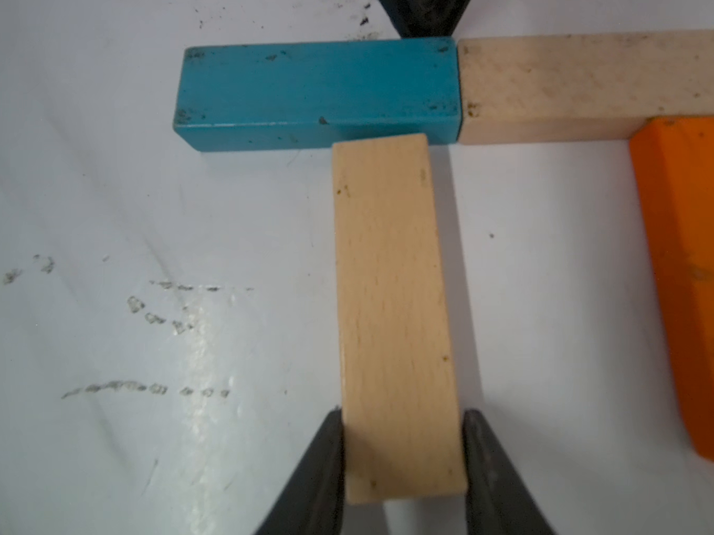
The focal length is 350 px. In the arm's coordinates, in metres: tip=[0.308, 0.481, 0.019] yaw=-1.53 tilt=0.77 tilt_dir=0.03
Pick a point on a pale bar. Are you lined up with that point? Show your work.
Pale bar: at (395, 314)
Where the gripper would land if lowered vertically: (404, 434)
Error right in the image ≈ -0.003 m
Error up in the image ≈ 0.029 m
Image right, in the arm's axes = (cos(yaw), sin(yaw)) = (cos(-1.53), sin(-1.53)) = (0.041, -0.999)
Image up, in the arm's axes = (-sin(yaw), cos(yaw)) = (0.999, 0.041)
Move = error right × image right + error up × image up = -0.003 × (0.041, -0.999) + 0.029 × (0.999, 0.041) = (0.029, 0.004) m
New position = tip + move = (0.308, 0.481) + (0.029, 0.004) = (0.337, 0.485) m
Distance to move = √(0.029² + 0.004²) = 0.029 m
Lined up (within 0.02 m)? 0.029 ≥ 0.02, so no
